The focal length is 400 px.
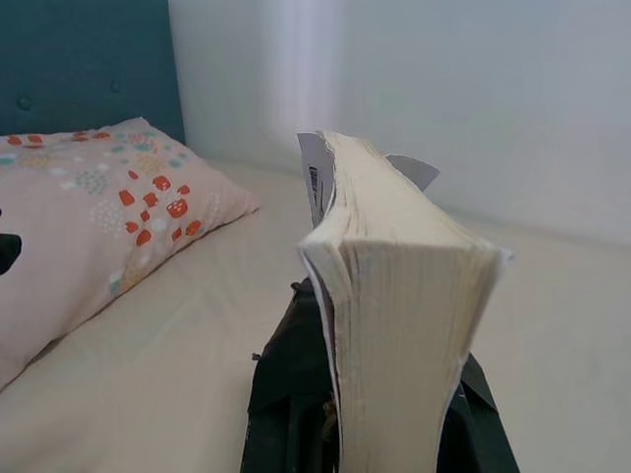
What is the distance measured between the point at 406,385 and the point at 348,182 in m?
0.044

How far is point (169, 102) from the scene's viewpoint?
1.080m

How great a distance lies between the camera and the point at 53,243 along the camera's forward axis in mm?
582

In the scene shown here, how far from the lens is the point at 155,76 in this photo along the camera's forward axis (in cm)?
101.8

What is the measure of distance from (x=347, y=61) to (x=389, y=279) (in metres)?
0.952

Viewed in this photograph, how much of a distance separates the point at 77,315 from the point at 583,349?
30.24 inches

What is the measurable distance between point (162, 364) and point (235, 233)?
0.349 metres

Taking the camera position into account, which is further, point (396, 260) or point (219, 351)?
point (219, 351)

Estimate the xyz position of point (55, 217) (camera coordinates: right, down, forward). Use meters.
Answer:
(-0.393, -0.025, 0.605)

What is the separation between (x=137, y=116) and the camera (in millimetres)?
991

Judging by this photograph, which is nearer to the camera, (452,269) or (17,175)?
(452,269)

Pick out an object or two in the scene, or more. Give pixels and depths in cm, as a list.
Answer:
- page block [394, 286]: 6.3 cm

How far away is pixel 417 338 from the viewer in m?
0.064

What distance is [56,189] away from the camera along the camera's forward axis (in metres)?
0.637

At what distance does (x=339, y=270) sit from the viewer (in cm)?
6.2

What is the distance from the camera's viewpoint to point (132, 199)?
0.704 m

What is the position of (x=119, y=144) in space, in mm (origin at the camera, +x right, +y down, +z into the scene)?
(-385, -176, 787)

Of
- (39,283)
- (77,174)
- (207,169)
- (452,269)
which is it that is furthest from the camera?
(207,169)
